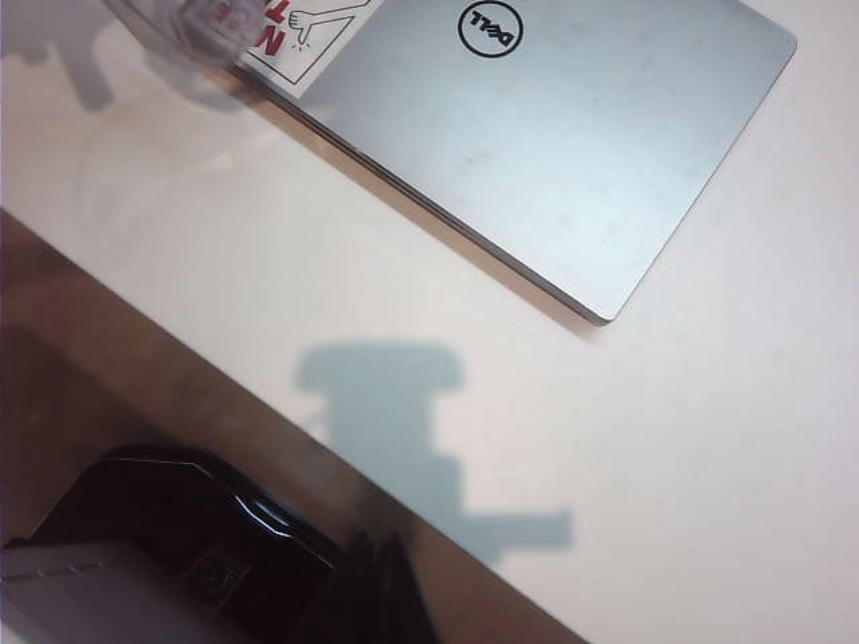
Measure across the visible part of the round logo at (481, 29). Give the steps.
True size ≈ 3.9 cm
Endpoints: (459, 29), (522, 29)
Size in pixels = 522 - 459 = 63 px
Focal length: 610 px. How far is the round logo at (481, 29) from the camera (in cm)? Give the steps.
Distance from the camera = focal length × true size / size in pixels = 610 × 3.9 / 63 = 37.8 cm
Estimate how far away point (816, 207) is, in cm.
38.4
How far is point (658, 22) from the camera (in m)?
0.384
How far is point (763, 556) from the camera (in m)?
0.340
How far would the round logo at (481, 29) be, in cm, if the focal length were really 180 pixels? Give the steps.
Distance from the camera = focal length × true size / size in pixels = 180 × 3.9 / 63 = 11.1 cm
